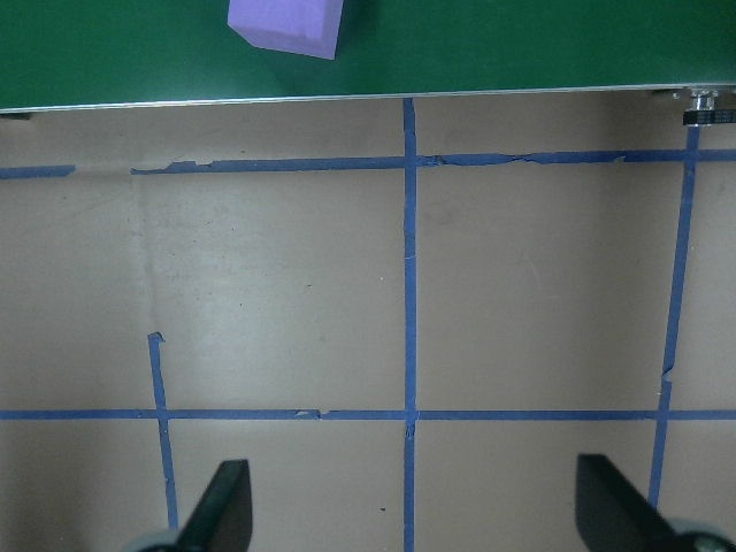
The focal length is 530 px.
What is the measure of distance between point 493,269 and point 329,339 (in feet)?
0.547

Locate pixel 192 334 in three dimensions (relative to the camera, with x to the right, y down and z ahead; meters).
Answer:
(-0.173, 0.056, 0.511)

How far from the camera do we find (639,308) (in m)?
0.485

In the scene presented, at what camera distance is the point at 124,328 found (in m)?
0.512

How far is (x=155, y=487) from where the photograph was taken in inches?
21.60

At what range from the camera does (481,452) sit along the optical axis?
52.3 centimetres

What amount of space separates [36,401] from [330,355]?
30.4 centimetres

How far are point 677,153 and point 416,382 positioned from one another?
30.7cm

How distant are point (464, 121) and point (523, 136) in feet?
0.174

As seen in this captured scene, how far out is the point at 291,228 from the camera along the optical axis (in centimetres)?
48.4

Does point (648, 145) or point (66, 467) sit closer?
point (648, 145)

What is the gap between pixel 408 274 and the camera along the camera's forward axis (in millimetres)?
488

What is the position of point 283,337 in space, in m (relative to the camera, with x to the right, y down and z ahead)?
(-0.085, 0.059, 0.507)

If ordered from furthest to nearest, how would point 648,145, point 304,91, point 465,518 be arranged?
point 465,518 > point 648,145 > point 304,91

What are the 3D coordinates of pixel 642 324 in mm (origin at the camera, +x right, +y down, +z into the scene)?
(248, 46, 488)

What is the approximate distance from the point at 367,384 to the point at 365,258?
124mm

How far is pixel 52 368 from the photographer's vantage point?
0.525 meters

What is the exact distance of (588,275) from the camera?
1.577 feet

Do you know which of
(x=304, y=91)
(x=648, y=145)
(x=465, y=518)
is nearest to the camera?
(x=304, y=91)

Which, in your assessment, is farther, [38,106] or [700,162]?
[700,162]

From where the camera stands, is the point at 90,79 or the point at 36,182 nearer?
the point at 90,79

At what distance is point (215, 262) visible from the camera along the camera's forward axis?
0.494 metres

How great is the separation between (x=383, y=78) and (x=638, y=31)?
18.1cm
